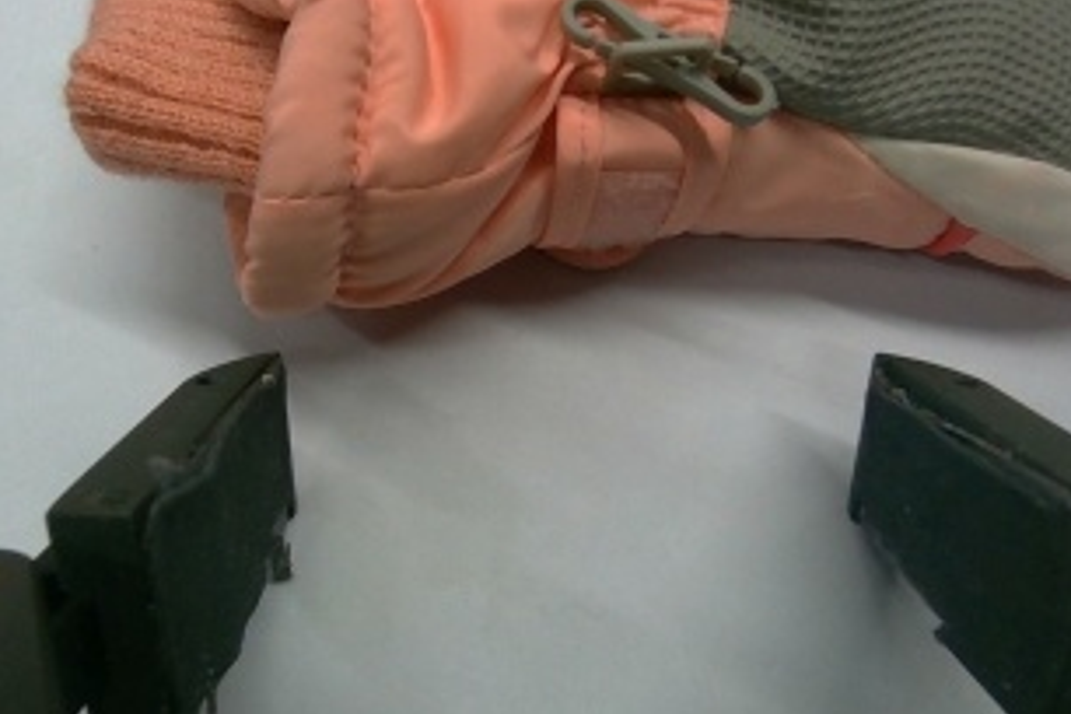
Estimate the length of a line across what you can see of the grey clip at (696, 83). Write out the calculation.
Physical size ≈ 2.7 cm
Endpoints: (565, 26), (767, 114)
Apparent size = √((767 - 565)² + (114 - 26)²) = 220 px
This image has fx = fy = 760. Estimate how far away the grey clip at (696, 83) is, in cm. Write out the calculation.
Depth = focal length × physical size / apparent size = 760 × 2.7 / 220 = 9.3 cm
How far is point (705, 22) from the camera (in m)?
0.097
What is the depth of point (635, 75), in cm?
9.5
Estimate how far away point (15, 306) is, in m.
0.122
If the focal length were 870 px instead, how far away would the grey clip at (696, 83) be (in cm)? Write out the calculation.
Depth = focal length × physical size / apparent size = 870 × 2.7 / 220 = 10.7 cm
